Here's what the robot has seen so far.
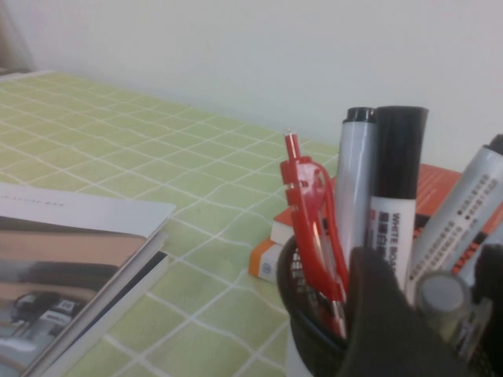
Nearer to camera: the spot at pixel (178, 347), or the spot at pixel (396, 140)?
spot at pixel (396, 140)
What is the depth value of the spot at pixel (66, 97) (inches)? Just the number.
28.9
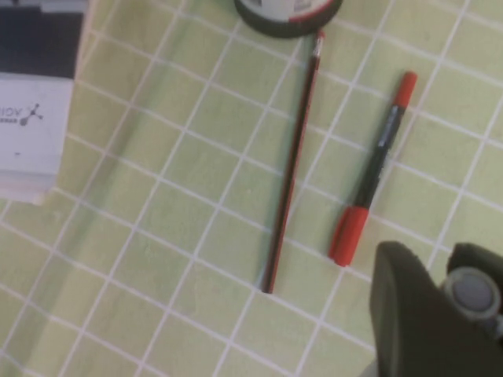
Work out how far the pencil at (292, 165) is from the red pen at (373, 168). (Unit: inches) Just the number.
2.2
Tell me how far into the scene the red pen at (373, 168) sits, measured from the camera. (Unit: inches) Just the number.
12.7
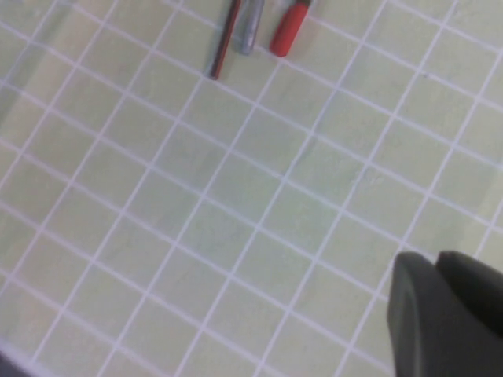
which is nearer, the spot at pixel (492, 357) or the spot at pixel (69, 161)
spot at pixel (492, 357)
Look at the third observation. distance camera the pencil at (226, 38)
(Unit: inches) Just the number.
14.6
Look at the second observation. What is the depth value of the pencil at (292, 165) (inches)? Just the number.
13.1
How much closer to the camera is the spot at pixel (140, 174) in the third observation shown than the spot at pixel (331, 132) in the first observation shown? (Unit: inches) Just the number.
8.7
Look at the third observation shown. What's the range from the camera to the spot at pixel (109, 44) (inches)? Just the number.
15.0
